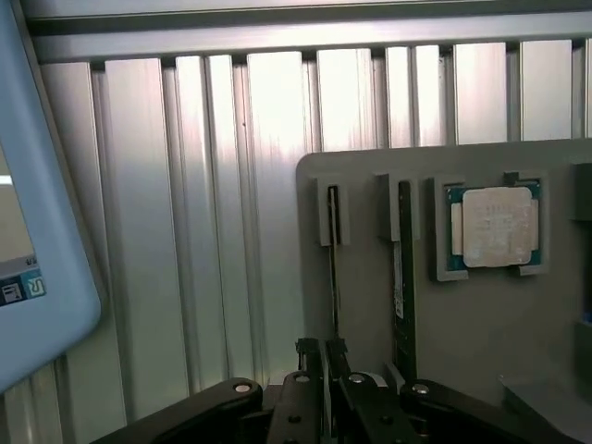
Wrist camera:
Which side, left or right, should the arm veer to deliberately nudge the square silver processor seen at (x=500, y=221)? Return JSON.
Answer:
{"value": "right"}
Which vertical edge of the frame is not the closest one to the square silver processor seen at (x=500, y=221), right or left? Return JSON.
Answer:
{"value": "left"}
